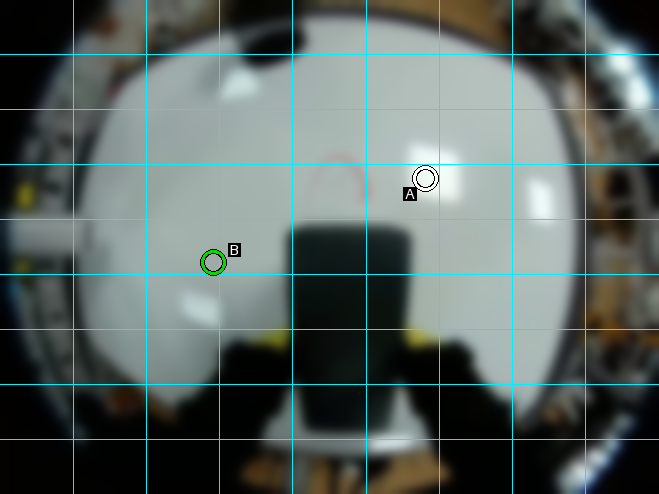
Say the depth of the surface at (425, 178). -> Roughly 0.177 metres.
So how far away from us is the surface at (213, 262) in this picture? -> Roughly 0.177 metres.
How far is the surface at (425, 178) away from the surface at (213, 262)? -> Roughly 0.209 metres.
